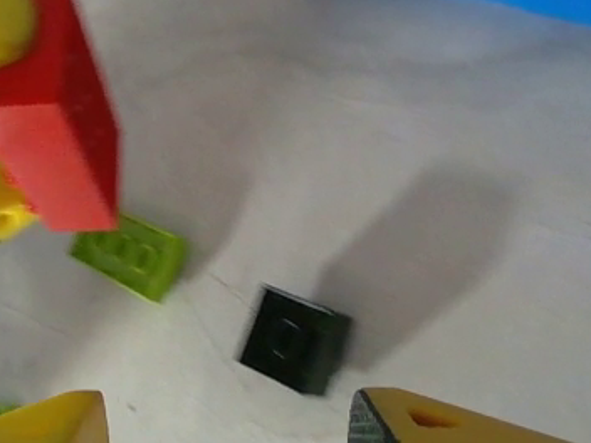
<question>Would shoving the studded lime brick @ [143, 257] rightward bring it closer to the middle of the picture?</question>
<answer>yes</answer>
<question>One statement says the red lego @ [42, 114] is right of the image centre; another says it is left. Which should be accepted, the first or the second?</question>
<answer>the second</answer>
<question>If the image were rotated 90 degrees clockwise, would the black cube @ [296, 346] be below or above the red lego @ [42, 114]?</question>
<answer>below</answer>
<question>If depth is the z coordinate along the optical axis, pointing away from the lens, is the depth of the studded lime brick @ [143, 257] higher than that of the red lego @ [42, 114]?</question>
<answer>yes</answer>
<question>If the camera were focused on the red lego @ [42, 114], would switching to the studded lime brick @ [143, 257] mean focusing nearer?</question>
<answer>no</answer>
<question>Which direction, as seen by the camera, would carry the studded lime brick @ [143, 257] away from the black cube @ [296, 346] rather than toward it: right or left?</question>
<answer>left</answer>
